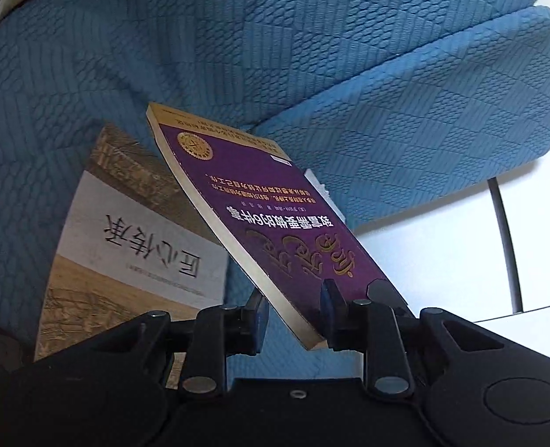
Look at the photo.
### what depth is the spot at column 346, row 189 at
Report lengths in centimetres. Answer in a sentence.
In this image, the depth of the spot at column 346, row 189 is roughly 65.1 cm.

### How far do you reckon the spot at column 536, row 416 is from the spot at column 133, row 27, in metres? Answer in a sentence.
The real-world distance between the spot at column 536, row 416 and the spot at column 133, row 27 is approximately 0.460 m.

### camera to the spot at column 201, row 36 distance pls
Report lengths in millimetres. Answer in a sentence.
From where the picture was taken, the spot at column 201, row 36 is about 367 mm away.

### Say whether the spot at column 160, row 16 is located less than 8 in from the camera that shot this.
No

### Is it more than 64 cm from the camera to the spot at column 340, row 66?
No

